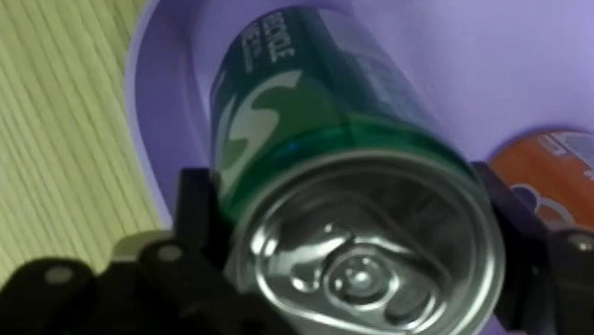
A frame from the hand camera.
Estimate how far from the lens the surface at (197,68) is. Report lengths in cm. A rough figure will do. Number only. 25
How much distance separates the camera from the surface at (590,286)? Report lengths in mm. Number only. 122
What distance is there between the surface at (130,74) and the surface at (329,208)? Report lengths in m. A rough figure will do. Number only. 0.12
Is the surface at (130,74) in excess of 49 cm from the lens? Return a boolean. false
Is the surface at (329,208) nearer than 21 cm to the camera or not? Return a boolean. true
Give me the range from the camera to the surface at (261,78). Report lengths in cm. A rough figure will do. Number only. 17
